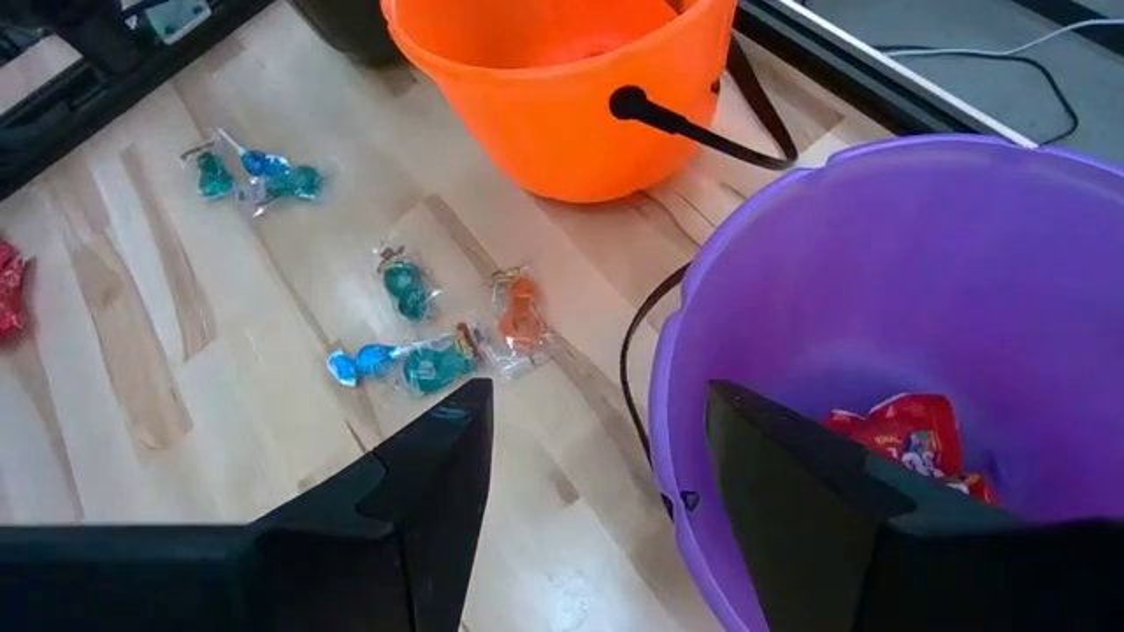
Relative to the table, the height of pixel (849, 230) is 9.6 centimeters.
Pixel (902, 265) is 7.1 centimeters above the table.
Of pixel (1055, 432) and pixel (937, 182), pixel (1055, 432) is lower.
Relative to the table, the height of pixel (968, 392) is 1.9 centimeters.
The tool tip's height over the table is 19.8 centimeters.
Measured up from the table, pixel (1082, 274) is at 10.0 centimeters.
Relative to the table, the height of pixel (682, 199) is 0.0 centimeters.
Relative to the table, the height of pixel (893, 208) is 10.6 centimeters.
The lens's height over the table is 30.6 centimeters.
